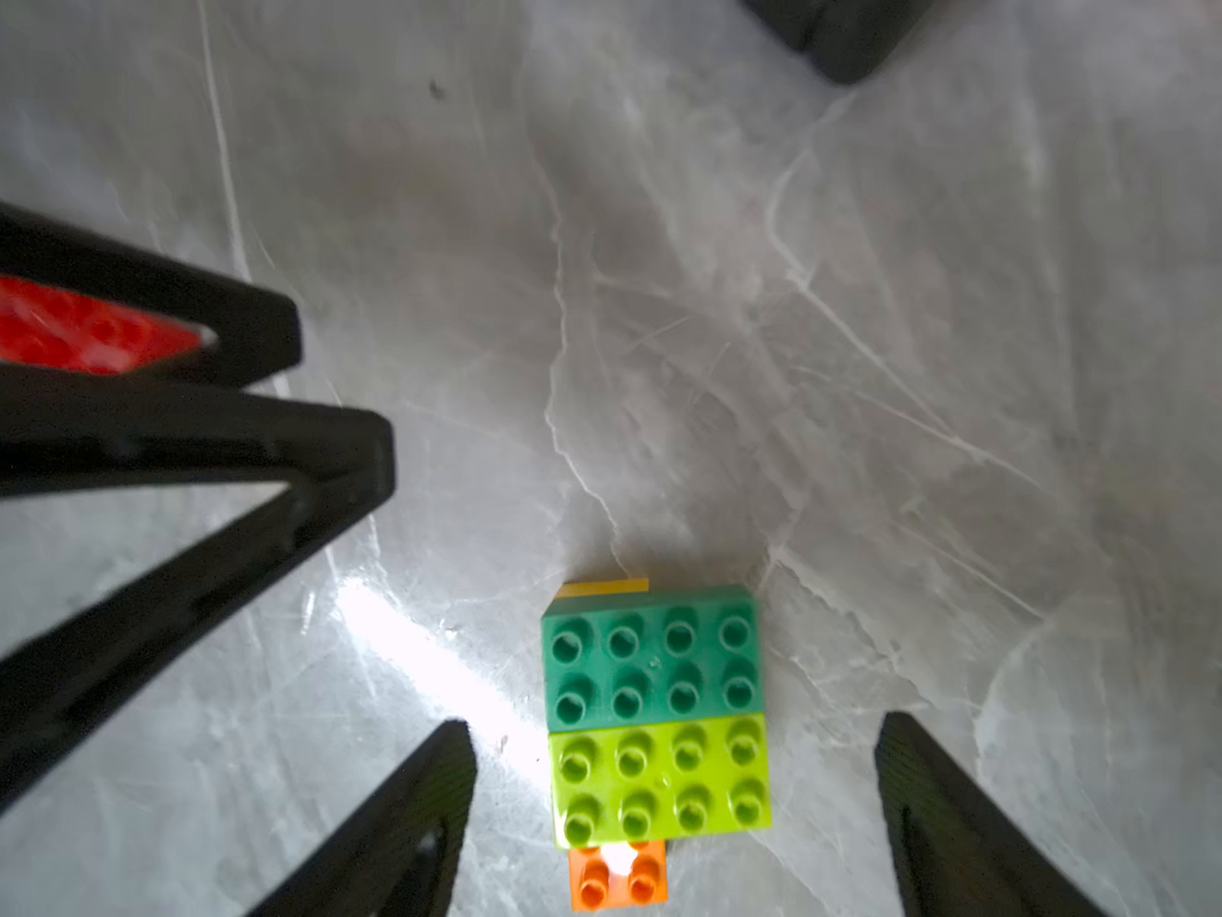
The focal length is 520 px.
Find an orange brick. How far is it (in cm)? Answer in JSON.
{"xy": [619, 877], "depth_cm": 16.4}
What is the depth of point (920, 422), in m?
0.19
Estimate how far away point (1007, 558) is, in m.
0.19
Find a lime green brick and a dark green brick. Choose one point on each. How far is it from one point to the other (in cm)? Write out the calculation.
Lime green brick: pixel (659, 782), depth ≈ 15.0 cm
Dark green brick: pixel (651, 663), depth ≈ 15.1 cm
Gap across the image ≈ 3.2 cm
Depth gap = 15.1 − 15.0 = 0.1 cm
Straight-line distance = √(gap across the image² + depth gap²) = √(3.2² + 0.1²) = 3.2 cm
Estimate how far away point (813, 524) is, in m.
0.19
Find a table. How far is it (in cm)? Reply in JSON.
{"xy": [964, 398], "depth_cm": 19.3}
